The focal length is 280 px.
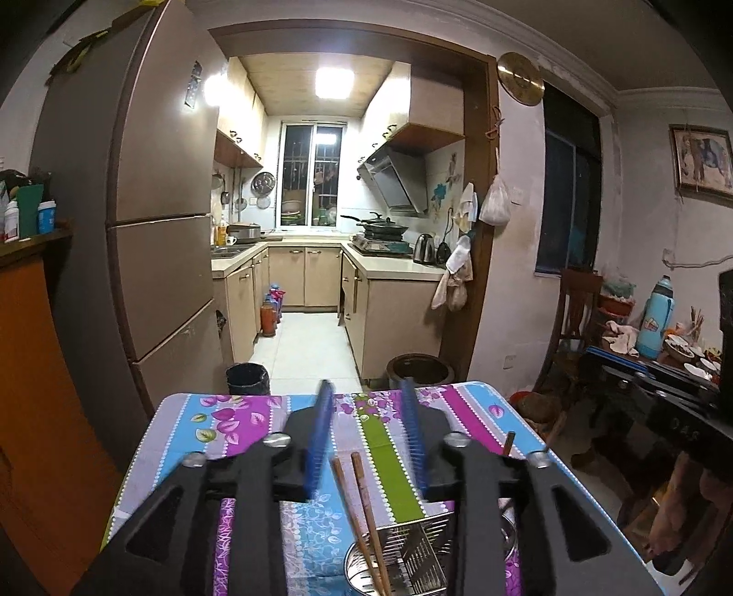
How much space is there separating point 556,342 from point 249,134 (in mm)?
2969

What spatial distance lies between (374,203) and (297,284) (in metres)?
1.288

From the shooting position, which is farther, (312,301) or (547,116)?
(312,301)

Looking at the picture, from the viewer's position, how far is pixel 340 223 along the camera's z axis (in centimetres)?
331.8

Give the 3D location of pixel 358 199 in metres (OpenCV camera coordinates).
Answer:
(-0.087, -1.336, 3.180)

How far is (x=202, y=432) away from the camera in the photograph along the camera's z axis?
1.389ft

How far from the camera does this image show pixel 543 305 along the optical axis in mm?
1535

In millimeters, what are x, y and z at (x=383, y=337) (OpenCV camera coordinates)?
(111, 152, 1712)

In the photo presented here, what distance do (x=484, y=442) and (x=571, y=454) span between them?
132.5cm

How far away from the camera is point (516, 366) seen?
5.406 ft

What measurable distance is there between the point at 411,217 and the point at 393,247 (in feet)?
1.517

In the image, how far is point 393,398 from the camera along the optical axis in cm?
58.8

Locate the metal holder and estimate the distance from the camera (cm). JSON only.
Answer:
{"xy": [412, 550], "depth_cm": 21.5}

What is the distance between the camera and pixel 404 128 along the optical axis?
4.638 ft

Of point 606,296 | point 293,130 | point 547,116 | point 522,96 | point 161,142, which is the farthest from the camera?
point 293,130

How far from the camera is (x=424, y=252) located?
1874mm

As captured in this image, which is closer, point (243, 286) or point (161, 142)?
point (161, 142)

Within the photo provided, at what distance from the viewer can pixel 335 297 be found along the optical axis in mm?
3076
